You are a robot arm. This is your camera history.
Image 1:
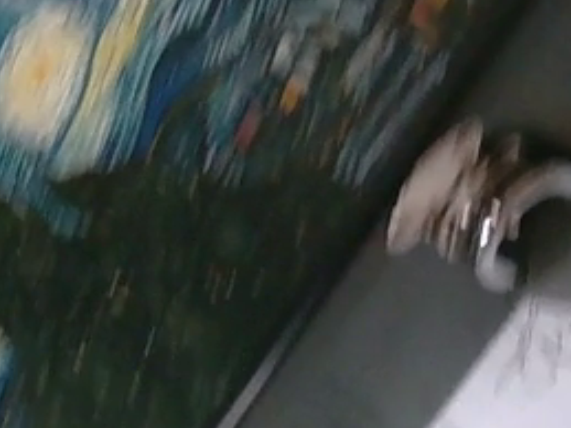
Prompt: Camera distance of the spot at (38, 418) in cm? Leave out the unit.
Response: 17.8

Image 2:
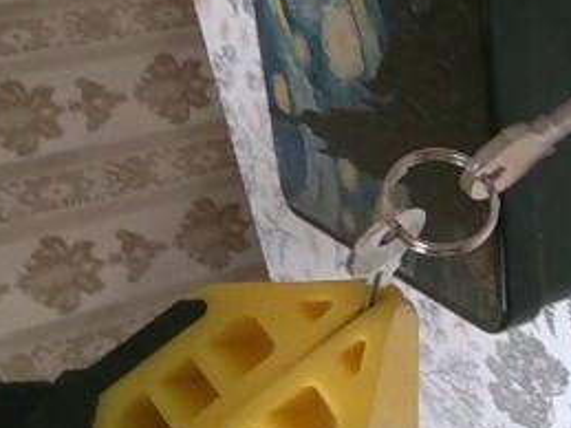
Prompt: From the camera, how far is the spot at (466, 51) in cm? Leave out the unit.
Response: 23.6

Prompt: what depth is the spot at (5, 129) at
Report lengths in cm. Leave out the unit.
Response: 78.2

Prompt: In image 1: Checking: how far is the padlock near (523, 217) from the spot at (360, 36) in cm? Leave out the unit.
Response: 4.6

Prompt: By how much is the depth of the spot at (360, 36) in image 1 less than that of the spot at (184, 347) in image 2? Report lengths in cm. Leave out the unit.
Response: 2.6

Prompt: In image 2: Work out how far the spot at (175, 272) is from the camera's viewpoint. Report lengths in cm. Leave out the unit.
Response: 81.2

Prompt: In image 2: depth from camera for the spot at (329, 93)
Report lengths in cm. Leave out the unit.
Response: 33.1

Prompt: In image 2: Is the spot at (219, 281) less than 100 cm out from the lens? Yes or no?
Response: yes

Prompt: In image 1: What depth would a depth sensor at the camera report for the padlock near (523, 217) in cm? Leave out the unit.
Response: 15.8

